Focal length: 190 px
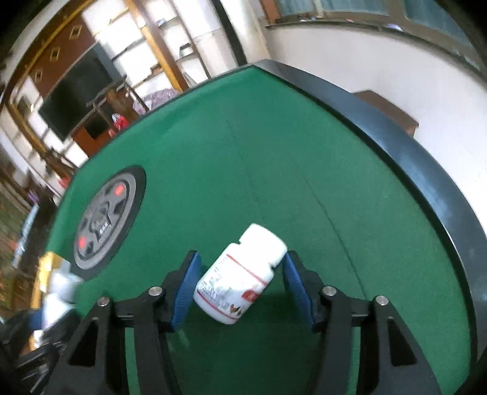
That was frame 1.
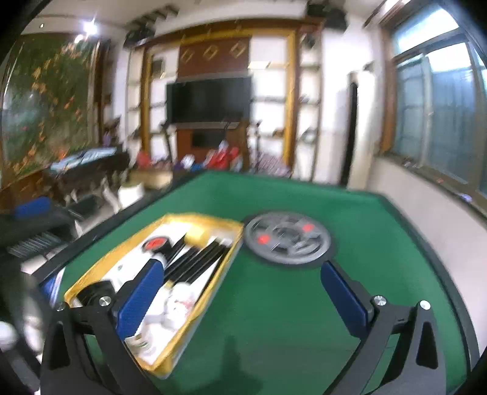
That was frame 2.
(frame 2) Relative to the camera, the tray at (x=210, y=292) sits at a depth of 20.8 centimetres.
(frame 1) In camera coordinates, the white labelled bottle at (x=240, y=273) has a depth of 9.9 centimetres.
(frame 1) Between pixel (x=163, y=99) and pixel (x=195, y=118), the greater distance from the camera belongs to pixel (x=163, y=99).
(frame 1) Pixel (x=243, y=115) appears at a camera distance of 27.0 centimetres.
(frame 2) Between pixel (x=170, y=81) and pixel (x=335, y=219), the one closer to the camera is pixel (x=335, y=219).
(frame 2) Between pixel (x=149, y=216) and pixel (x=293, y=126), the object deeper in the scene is pixel (x=293, y=126).
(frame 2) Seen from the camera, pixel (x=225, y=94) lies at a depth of 201.6 centimetres.
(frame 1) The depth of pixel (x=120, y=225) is 21.9 centimetres.
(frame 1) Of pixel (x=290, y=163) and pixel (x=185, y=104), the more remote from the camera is pixel (x=185, y=104).
